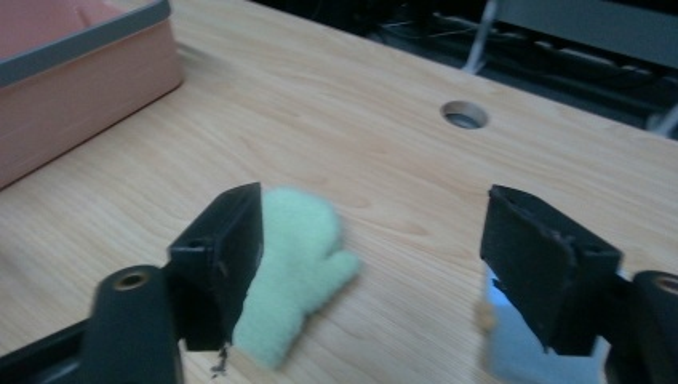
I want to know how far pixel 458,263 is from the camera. 0.248 m
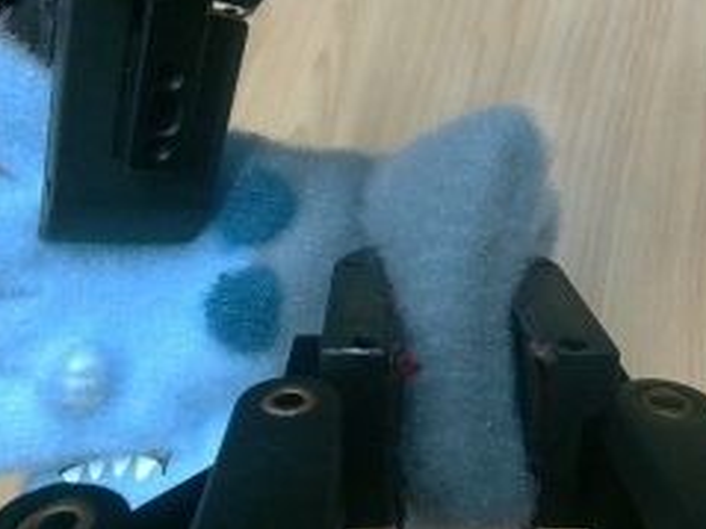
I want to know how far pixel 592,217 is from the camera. 0.247 m
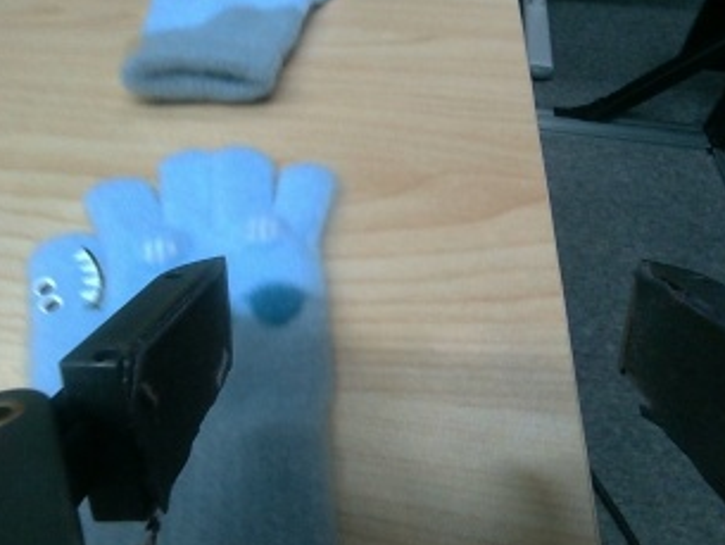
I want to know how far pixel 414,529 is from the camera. 0.111 m
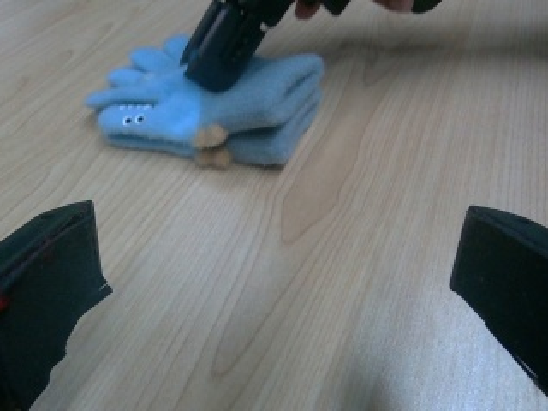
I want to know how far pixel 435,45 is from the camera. 0.266 m
